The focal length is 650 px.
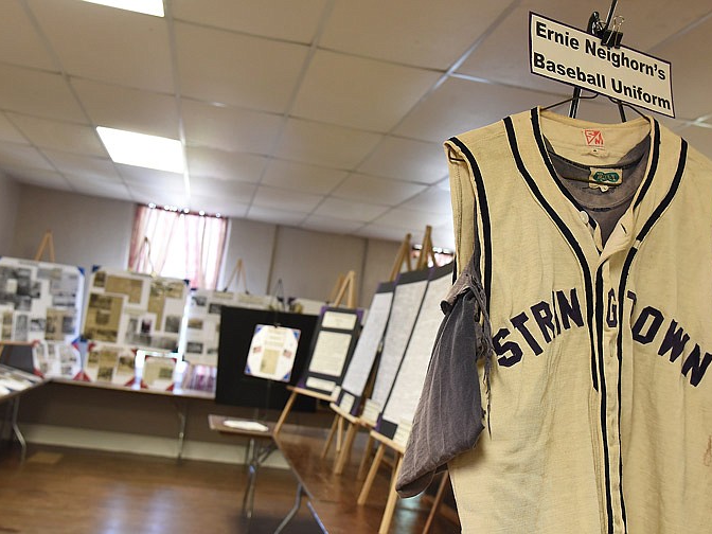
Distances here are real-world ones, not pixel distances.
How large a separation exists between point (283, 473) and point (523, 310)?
5.77m

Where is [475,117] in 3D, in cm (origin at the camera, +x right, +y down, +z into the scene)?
(66, -83, 362)

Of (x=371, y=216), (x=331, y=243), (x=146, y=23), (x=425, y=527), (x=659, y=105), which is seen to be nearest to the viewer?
(x=659, y=105)

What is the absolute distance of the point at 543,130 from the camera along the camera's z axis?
4.16 feet

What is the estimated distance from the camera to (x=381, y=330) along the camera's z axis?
126 inches

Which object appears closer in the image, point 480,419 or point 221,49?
point 480,419

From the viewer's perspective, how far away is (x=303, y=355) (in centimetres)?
531

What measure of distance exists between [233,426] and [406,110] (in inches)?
87.3

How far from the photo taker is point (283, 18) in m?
2.72

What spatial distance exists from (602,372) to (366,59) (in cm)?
227

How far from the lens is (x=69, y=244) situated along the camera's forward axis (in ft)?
23.1

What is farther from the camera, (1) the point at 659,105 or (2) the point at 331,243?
(2) the point at 331,243

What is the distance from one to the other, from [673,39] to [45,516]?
4.39m

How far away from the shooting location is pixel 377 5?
2.53 metres

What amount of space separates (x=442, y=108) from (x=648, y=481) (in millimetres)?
2708

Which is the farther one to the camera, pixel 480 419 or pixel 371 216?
pixel 371 216

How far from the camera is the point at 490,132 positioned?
121 cm

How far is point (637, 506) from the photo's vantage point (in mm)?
1114

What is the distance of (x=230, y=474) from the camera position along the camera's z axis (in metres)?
6.10

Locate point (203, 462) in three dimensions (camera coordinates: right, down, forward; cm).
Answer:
(-151, 194, 648)

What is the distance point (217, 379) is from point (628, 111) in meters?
3.71

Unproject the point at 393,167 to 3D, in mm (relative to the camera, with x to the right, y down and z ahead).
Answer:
(272, -715, 4728)

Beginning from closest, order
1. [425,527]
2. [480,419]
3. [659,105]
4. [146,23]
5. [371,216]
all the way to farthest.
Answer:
[480,419]
[659,105]
[425,527]
[146,23]
[371,216]
